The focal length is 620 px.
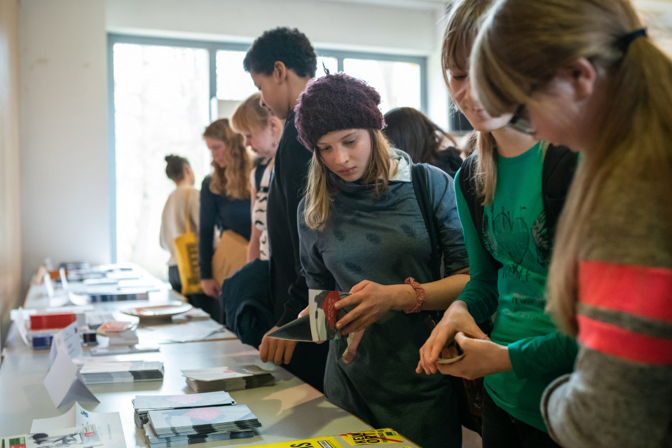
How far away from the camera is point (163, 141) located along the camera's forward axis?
20.7 ft

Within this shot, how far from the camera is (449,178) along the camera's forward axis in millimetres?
1620

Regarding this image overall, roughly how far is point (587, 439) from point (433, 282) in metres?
0.88

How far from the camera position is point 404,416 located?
5.00 feet

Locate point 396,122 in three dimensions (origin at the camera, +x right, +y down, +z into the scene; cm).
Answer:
(22, -37, 228)

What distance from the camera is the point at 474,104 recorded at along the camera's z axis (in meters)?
1.04

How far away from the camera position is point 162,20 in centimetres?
607

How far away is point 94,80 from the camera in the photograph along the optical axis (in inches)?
220

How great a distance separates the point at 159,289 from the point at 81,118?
104 inches

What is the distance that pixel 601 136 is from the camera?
63 centimetres

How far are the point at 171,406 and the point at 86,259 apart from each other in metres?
4.71

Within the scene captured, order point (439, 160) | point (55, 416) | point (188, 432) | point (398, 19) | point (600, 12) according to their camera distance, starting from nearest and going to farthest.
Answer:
1. point (600, 12)
2. point (188, 432)
3. point (55, 416)
4. point (439, 160)
5. point (398, 19)

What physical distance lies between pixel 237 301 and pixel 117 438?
3.06 ft

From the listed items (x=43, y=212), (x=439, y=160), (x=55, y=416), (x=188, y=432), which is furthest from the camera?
(x=43, y=212)

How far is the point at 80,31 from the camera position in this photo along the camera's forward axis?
5550mm

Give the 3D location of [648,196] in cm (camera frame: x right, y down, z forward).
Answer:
(28, -2, 56)

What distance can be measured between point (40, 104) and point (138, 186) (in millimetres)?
1220

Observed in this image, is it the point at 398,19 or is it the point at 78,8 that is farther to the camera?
the point at 398,19

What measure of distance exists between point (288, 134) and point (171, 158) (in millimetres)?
2960

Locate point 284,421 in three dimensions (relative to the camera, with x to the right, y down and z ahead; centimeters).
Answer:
(-11, 42, 133)

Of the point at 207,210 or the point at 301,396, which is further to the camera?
the point at 207,210

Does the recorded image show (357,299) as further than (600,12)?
Yes

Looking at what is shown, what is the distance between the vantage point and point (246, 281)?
214 cm
